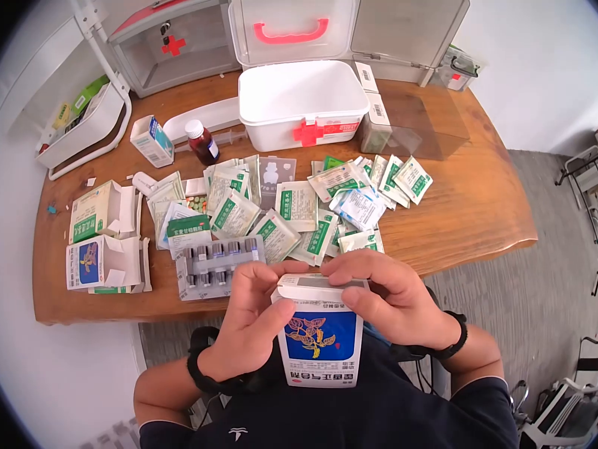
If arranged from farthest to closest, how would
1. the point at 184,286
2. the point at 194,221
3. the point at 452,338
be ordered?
the point at 194,221 → the point at 184,286 → the point at 452,338

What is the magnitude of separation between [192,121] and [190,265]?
0.23 m

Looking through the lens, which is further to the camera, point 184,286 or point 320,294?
point 184,286

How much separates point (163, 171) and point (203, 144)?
0.446ft

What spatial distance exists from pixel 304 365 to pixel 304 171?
1.019 ft

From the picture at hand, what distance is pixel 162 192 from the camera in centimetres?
37.0

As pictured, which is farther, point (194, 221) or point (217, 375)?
point (194, 221)

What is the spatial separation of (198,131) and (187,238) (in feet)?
0.58

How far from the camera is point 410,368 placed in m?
0.88

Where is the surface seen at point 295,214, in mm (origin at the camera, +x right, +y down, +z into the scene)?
(-6, -16, 361)

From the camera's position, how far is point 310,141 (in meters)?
0.37

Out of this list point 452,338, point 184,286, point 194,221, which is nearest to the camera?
point 452,338

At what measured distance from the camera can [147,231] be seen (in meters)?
0.37

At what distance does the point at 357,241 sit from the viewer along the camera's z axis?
35.4 centimetres

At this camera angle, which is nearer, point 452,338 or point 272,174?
point 452,338

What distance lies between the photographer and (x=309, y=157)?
42.0 cm

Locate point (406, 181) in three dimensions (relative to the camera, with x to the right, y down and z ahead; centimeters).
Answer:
(19.9, -8.1, 39.0)

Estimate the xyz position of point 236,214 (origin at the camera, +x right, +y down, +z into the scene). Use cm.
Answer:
(-10.1, -1.5, 35.8)

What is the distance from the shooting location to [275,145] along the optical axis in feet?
1.23

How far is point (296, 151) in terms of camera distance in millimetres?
424

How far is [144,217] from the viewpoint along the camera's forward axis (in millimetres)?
381

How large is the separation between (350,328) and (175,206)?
1.113ft

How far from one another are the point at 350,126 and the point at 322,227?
0.18 metres
